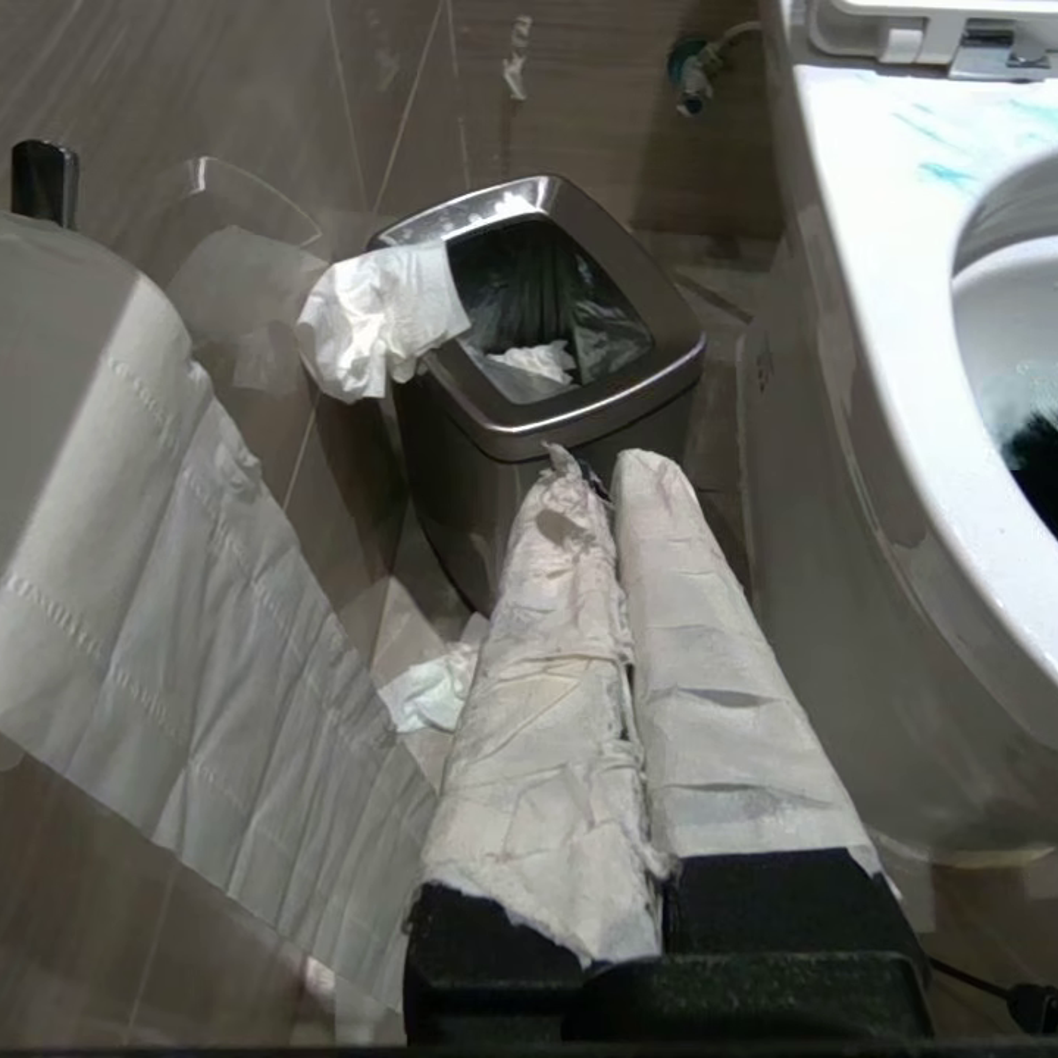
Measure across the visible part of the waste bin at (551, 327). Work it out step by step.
True size ≈ 22.2 cm
Edge pixels: (403, 448), (645, 252)
Apparent size = √((645 − 403)² + (448 − 252)²) = 311 px
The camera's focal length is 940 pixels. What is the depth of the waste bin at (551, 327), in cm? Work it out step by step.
Distance = focal length × true size / apparent size = 940 × 22.2 / 311 = 67.1 cm
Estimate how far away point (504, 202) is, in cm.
69.9
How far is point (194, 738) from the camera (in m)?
0.249
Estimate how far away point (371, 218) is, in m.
0.718
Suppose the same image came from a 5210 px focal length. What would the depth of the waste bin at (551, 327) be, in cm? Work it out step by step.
Distance = focal length × true size / apparent size = 5210 × 22.2 / 311 = 371.9 cm
